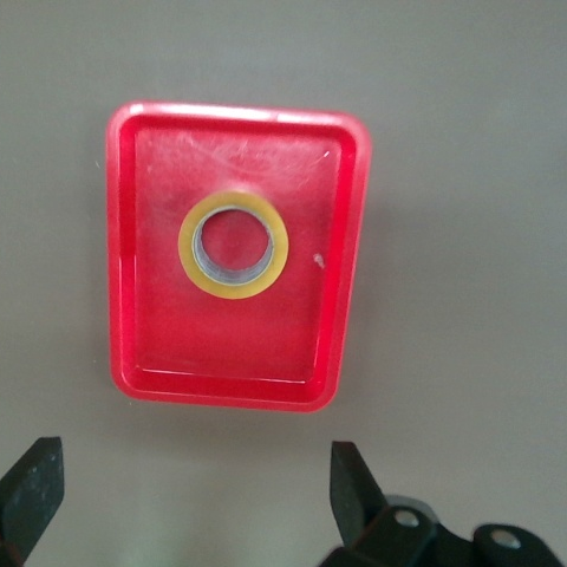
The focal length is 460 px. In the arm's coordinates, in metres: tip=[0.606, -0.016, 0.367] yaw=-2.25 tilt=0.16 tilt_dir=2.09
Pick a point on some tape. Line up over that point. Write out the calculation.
Tape: at (233, 245)
Spot straight below the gripper: (236, 253)
Error right in the picture ≈ -0.004 m
Error up in the picture ≈ 0.010 m
Picture right, in the arm's axes = (cos(yaw), sin(yaw)) = (cos(-2.25), sin(-2.25)) = (-0.628, -0.778)
Picture up, in the arm's axes = (-sin(yaw), cos(yaw)) = (0.778, -0.628)
Move = error right · picture right + error up · picture up = -0.004 · (-0.628, -0.778) + 0.010 · (0.778, -0.628) = (0.010, -0.003) m
Goal = tip + move = (0.606, -0.016) + (0.010, -0.003) = (0.616, -0.019) m
Distance to move = √(0.010² + (-0.003)²) = 0.010 m
Lined up before moving (within 0.02 m)? 0.010 < 0.02, so yes
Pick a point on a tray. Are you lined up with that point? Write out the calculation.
Tray: at (328, 343)
Spot straight below the gripper: (236, 253)
Error right in the picture ≈ 0.105 m
Error up in the picture ≈ -0.100 m
Picture right, in the arm's axes = (cos(yaw), sin(yaw)) = (cos(-2.25), sin(-2.25)) = (-0.628, -0.778)
Picture up, in the arm's axes = (-sin(yaw), cos(yaw)) = (0.778, -0.628)
Move = error right · picture right + error up · picture up = 0.105 · (-0.628, -0.778) + (-0.100) · (0.778, -0.628) = (-0.144, -0.019) m
Goal = tip + move = (0.606, -0.016) + (-0.144, -0.019) = (0.462, -0.035) m
Distance to move = √((-0.144)² + (-0.019)²) = 0.145 m
Lined up (within 0.02 m)? 0.145 ≥ 0.02, so no
